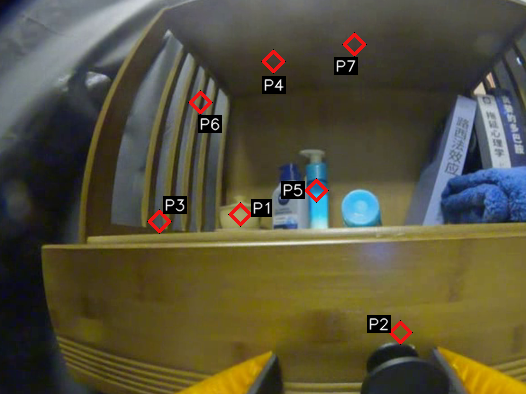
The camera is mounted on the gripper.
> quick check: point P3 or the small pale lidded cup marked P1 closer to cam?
point P3
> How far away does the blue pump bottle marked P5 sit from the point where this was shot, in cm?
48.3 cm
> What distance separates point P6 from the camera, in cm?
52.3 cm
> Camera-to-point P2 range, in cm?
13.0 cm
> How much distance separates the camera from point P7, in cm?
46.8 cm
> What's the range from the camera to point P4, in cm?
53.7 cm
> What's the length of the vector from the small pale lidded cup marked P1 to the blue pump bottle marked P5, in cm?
13.1 cm
